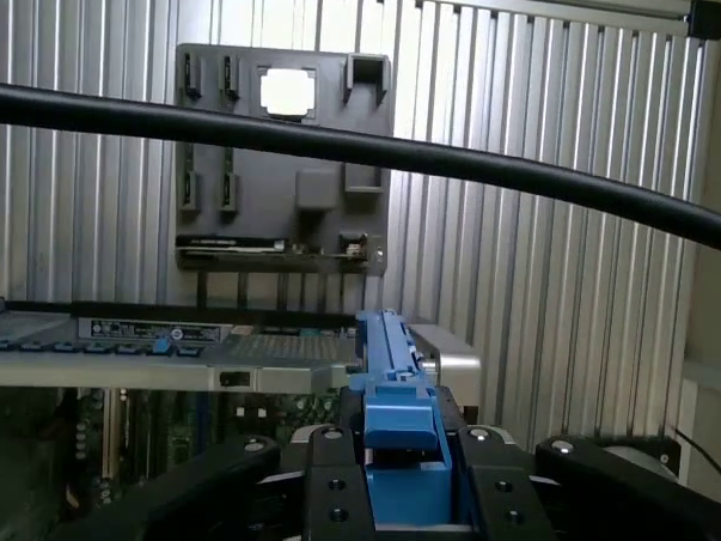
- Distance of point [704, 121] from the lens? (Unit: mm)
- 524 millimeters
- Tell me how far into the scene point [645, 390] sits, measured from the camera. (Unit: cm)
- 53.1 centimeters
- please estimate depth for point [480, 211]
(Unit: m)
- 0.497 meters
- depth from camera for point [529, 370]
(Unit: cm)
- 51.0 centimeters
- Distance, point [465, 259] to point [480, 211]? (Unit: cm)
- 5.3 centimeters
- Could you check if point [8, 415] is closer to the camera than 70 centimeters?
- Yes
